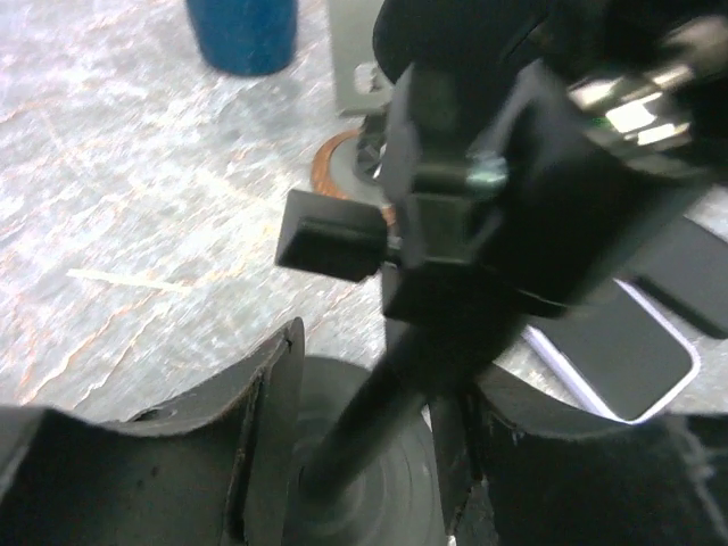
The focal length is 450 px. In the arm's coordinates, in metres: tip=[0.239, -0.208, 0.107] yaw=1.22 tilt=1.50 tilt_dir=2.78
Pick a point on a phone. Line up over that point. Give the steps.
Phone: pixel (620, 347)
Where the gripper would land: (365, 330)
Offset right in the picture ≈ 0.154 m
Offset up in the picture ≈ 0.040 m, ignoring height (the point only appears below the landing spot because of the viewpoint)
Picture right, in the arm's axes = (cos(yaw), sin(yaw)) = (cos(1.22), sin(1.22)) = (0.344, 0.939)
Picture up, in the arm's axes = (-sin(yaw), cos(yaw)) = (-0.939, 0.344)
Move = offset right × picture right + offset up × picture up = 0.154 × (0.344, 0.939) + 0.040 × (-0.939, 0.344) = (0.015, 0.158) m
Goal = tip + move = (0.239, -0.208) + (0.015, 0.158) = (0.254, -0.050) m
Distance to move = √(0.015² + 0.158²) = 0.159 m
Lined up already (within 0.02 m)? 0.159 ≥ 0.02, so no
